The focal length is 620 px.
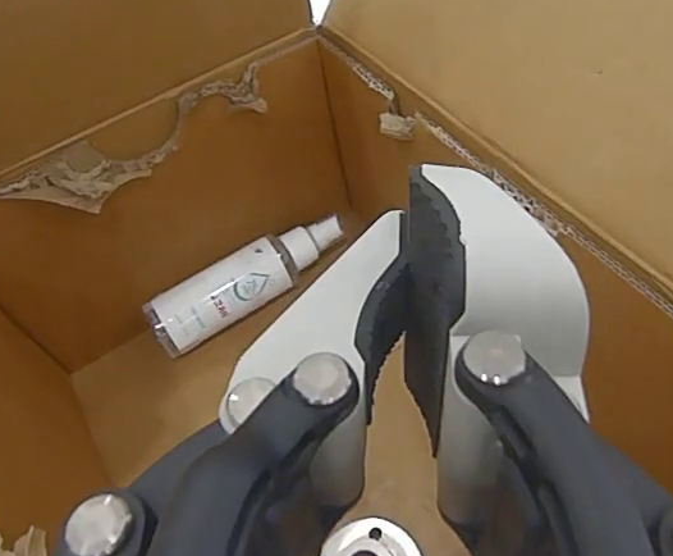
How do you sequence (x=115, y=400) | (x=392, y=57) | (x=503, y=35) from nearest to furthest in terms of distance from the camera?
1. (x=503, y=35)
2. (x=392, y=57)
3. (x=115, y=400)

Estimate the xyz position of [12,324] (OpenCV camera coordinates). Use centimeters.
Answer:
(-18.1, 2.7, 36.3)

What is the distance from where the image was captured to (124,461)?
38.6 centimetres

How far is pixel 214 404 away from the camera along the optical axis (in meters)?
0.399

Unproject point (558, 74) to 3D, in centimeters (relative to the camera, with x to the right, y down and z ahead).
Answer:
(8.7, -8.1, 23.7)

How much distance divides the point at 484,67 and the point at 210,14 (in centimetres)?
14.3

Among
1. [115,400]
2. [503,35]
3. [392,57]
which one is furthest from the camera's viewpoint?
[115,400]

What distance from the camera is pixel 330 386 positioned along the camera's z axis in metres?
0.088

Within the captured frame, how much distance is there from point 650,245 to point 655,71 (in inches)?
2.57

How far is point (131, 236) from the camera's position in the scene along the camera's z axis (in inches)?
14.61

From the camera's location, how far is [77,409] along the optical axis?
39.9cm

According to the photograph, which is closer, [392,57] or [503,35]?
[503,35]

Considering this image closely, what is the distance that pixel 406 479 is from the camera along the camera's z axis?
0.348 m

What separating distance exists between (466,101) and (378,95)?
0.062 metres

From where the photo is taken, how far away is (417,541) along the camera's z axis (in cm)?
32.8

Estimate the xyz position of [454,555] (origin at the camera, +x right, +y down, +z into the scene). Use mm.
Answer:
(58, 144, 321)

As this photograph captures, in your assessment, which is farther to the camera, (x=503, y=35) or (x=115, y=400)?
(x=115, y=400)

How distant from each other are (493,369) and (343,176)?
35.9cm

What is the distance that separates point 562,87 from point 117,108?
0.217m

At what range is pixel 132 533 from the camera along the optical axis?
77mm

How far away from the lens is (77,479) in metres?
0.333

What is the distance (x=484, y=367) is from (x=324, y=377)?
2.3 centimetres

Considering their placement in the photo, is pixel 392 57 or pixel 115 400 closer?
pixel 392 57
